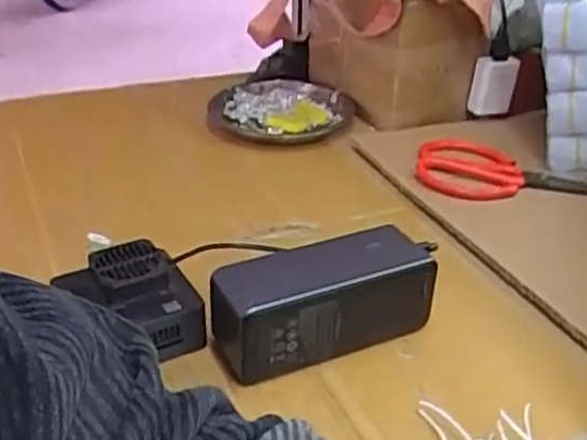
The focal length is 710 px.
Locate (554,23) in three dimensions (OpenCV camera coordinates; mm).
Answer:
(227, -171, 624)

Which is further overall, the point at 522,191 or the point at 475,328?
the point at 522,191

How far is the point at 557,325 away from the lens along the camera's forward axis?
46.2cm

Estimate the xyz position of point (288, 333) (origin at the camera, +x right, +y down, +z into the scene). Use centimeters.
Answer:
(-0.3, 6.3, 39.0)

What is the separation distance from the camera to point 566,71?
2.021ft

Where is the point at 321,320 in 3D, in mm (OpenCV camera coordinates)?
(16, 57, 398)

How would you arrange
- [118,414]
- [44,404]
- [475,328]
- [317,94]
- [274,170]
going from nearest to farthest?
1. [44,404]
2. [118,414]
3. [475,328]
4. [274,170]
5. [317,94]

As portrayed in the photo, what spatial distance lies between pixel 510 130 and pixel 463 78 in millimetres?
79

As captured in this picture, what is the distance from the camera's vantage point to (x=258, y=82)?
800 mm

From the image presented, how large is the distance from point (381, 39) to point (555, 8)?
156 mm

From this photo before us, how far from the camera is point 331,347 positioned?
0.418 metres

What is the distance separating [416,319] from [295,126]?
0.319m

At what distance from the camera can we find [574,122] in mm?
627

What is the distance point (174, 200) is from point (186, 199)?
0.035 meters

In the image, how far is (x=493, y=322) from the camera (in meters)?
0.469

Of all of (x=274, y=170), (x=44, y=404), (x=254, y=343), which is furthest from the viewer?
(x=274, y=170)

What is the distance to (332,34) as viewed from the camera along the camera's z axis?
0.759 m

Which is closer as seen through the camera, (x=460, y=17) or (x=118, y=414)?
(x=118, y=414)

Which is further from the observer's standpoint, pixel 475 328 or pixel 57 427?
pixel 475 328

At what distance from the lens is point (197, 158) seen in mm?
730

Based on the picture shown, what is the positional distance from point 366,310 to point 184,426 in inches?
8.26

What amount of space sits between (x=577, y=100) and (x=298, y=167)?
0.826ft

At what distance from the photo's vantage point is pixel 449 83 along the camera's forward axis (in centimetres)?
74.1
